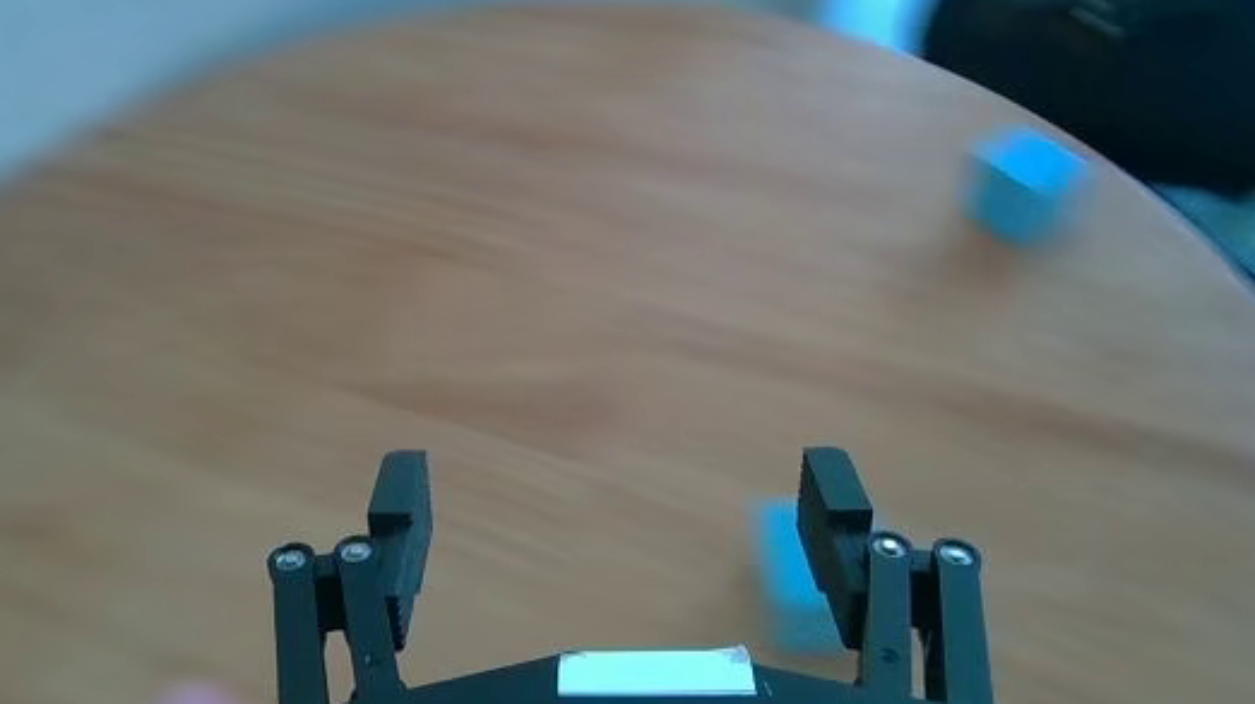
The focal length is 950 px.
The light blue block at <1030, 176> measures 38 mm across.
The distance from the camera to the light blue block at <1030, 176> comes out to 364 mm.
